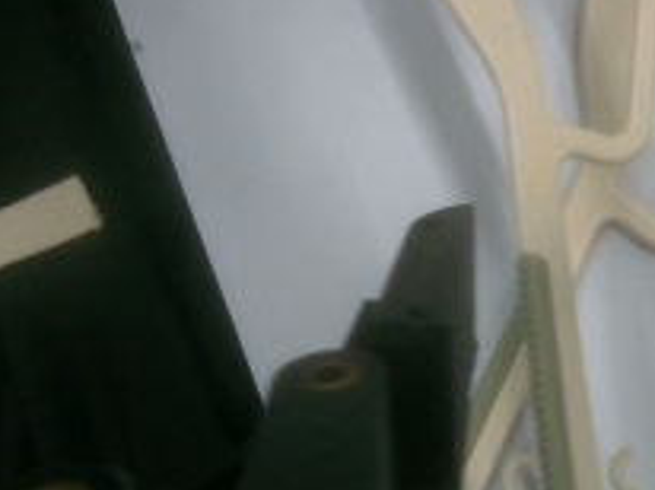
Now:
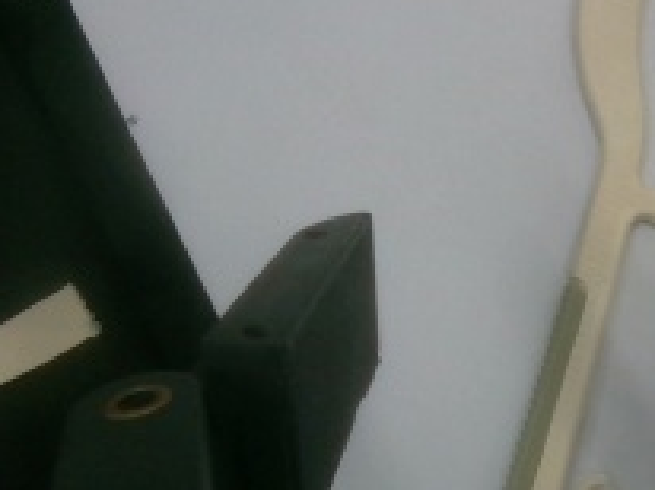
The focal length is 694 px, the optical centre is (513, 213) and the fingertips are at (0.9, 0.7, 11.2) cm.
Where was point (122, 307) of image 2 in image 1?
[124, 203]
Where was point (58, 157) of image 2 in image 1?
[67, 43]
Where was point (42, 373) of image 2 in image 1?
[48, 256]
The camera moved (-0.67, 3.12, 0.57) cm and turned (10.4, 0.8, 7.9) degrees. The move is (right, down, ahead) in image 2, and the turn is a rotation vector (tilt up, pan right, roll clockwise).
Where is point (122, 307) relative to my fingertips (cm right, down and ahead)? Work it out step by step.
Same point in image 1: (124, 203)
Lens distortion: small
Corrected for the turn = (124, 203) rotated by (-10.4, -0.8, -7.9) degrees = (114, 386)
Parallax in y = 386 - 307 = 79 px
Pixels from centre = 386 - 213 = 173 px
Depth = (focal length * move down - pixels from centre * move ahead) / parallax = (694 * 3.12 - 173 * 0.57) / 79 = (2165.28 - 98.61) / 79 = 2066.67 / 79 = 26.2 cm
Right of the camera = (x - centre x) * depth / focal length = (122 - 513) * 26.2 / 694 = -14.8 cm
Down from the camera = (y - centre y) * depth / focal length = (307 - 213) * 26.2 / 694 = 3.5 cm
From the fingertips = (right, down, depth) - fingertips = (-14.8, 3.5, 26.2) - (0.9, 0.7, 11.2) = (-15.7, 2.8, 15.0) cm
Between the fingers? no
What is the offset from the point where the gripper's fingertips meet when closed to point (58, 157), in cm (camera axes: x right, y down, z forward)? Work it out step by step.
Same point in image 1: (67, 43)
Lens distortion: small
Corrected for the turn = (67, 43) rotated by (-10.4, -0.8, -7.9) degrees = (52, 233)
Parallax in y = 233 - 157 = 76 px
Pixels from centre = 233 - 213 = 20 px
Depth = (focal length * move down - pixels from centre * move ahead) / parallax = (694 * 3.12 - 20 * 0.57) / 76 = (2165.28 - 11.4) / 76 = 2153.88 / 76 = 28.3 cm
Right of the camera ≈ -18.7 cm
Down from the camera ≈ -2.3 cm
From the fingertips = (right, down, depth) - fingertips = (-18.7, -2.3, 28.3) - (0.9, 0.7, 11.2) = (-19.6, -3.0, 17.1) cm
Between the fingers? no
